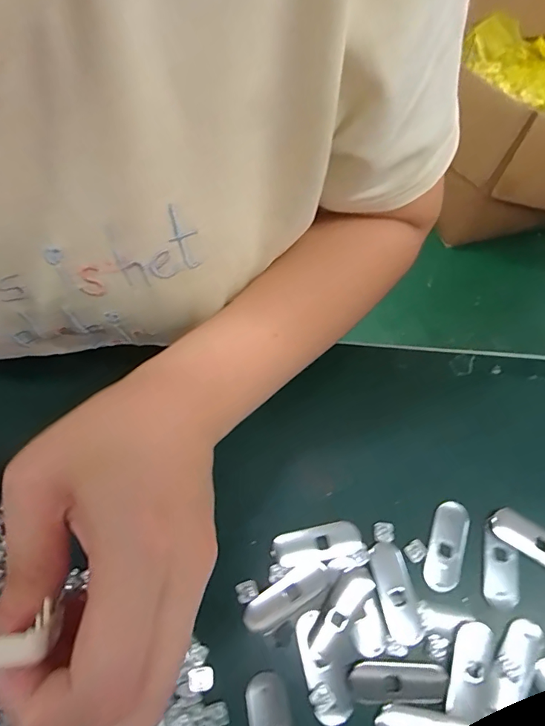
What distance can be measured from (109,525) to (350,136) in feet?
0.57

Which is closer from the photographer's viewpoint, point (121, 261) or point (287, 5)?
point (287, 5)

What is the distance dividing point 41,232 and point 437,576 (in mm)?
273

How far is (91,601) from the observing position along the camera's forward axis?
12.4 centimetres

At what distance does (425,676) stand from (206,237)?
0.817 ft

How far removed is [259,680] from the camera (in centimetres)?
22.6

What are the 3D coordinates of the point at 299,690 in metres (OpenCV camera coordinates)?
(0.014, 0.170, 0.227)

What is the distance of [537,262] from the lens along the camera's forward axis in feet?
4.08

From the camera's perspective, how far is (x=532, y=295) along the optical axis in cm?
119.8

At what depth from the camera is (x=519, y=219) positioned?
50.85 inches

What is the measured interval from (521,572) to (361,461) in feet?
0.36

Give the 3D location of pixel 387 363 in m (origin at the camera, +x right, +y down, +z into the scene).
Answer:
(0.081, 0.000, 0.308)

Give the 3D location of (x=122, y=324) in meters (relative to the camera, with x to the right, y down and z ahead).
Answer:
(-0.078, -0.020, 0.227)

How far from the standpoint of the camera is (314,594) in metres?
0.24

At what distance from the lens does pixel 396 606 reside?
24.4 cm

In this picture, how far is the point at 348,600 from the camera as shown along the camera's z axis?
0.24 m

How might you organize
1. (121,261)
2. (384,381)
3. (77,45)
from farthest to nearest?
(384,381) → (121,261) → (77,45)

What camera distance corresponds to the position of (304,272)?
253 millimetres

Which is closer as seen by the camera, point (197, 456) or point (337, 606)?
point (197, 456)

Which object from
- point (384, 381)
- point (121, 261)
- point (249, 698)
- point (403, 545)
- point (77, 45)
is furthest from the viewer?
point (384, 381)

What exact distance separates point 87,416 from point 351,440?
0.18 metres

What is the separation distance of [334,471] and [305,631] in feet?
0.29

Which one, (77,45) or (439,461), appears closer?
(77,45)
